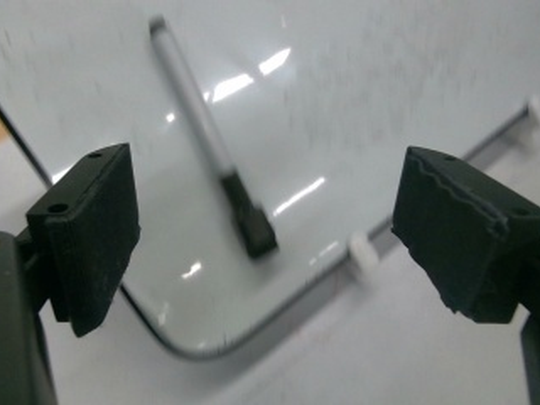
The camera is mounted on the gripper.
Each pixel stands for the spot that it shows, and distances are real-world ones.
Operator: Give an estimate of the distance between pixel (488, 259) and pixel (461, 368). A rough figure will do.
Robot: 0.16m or so.
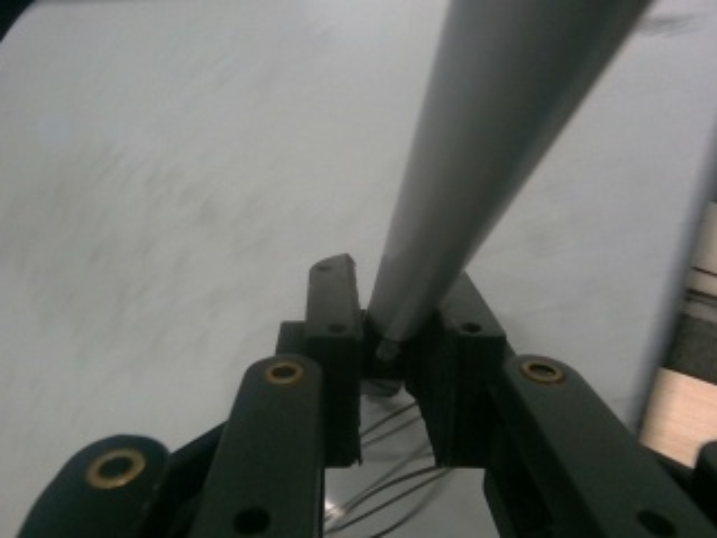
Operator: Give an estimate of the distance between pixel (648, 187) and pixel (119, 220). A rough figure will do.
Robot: 0.18m or so.
